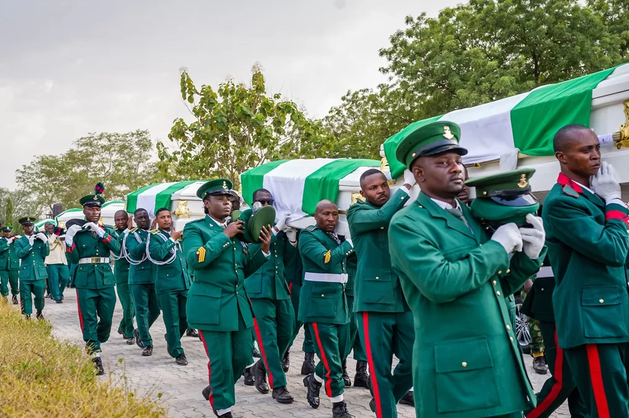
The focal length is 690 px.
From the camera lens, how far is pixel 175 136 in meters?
17.2

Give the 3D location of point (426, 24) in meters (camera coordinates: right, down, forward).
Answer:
(3.51, -5.80, 21.53)

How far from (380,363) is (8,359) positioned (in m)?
2.67

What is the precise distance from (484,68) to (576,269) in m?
15.5

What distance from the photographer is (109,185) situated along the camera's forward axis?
48.7m

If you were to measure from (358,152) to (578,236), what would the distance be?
2097cm

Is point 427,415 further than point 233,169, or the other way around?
point 233,169

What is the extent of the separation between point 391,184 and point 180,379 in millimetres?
3414

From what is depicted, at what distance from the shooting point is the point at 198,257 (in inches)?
202

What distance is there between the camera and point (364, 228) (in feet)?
16.4

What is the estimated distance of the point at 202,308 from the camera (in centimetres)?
518

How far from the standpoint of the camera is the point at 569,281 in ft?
11.8

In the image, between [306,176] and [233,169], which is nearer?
[306,176]

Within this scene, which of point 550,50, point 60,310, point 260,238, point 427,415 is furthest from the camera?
point 550,50

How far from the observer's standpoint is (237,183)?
16874 mm

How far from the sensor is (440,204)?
2931mm

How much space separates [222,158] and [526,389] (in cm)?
1441

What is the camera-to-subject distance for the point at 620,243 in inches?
131

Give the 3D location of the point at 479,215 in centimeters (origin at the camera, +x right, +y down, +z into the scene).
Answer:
(68, 3, 283)

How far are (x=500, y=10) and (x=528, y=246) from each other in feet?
61.3

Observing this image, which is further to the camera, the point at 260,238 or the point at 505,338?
the point at 260,238

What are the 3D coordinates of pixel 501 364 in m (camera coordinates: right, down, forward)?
(0.75, 0.62, 2.72)

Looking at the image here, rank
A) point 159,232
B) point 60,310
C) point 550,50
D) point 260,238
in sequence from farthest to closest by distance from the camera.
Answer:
point 550,50
point 60,310
point 159,232
point 260,238
